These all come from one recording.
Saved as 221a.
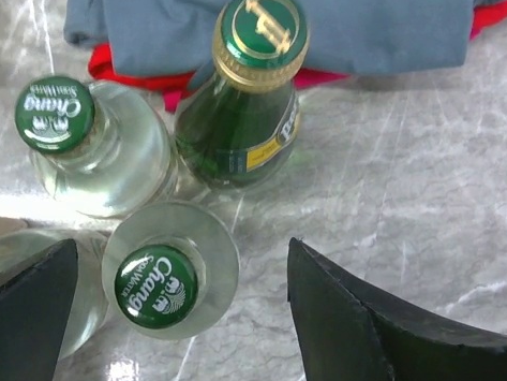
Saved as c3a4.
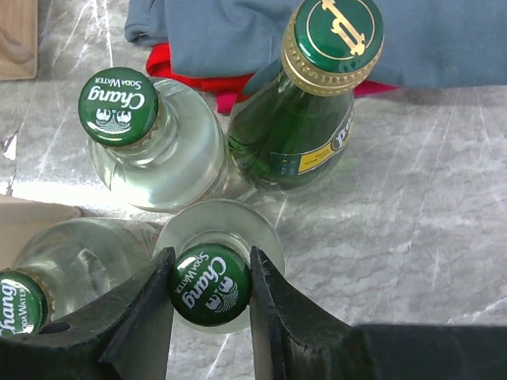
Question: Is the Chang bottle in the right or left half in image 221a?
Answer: Left

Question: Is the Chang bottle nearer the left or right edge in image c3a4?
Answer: Left

